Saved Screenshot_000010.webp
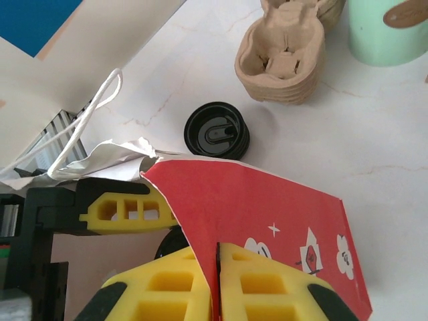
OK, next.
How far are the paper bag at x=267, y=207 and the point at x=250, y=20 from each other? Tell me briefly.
Roughly 47.1 cm.
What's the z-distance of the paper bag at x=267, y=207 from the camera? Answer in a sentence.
The paper bag at x=267, y=207 sits about 12.9 cm away.
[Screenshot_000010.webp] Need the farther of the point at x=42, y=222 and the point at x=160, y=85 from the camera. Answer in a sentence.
I think the point at x=160, y=85.
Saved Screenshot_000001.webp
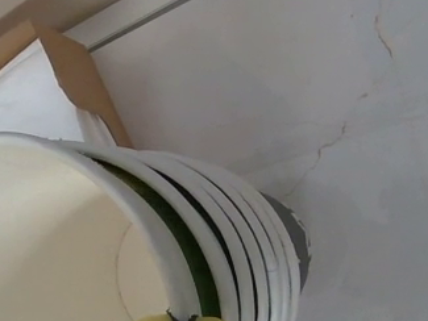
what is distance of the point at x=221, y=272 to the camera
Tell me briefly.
11.9 cm from the camera.
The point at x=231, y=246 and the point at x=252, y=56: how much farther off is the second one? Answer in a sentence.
The point at x=252, y=56 is 17.8 cm farther back.
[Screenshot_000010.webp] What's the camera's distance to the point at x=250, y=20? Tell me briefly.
Approximately 49.7 cm.
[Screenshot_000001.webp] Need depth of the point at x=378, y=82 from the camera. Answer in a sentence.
It's about 28.5 cm away.
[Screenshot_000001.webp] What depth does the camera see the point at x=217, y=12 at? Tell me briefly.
Roughly 31.7 cm from the viewpoint.
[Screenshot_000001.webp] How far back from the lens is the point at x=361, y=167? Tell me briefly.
28.4 cm or so.
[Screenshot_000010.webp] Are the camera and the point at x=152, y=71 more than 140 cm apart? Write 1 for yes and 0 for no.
0
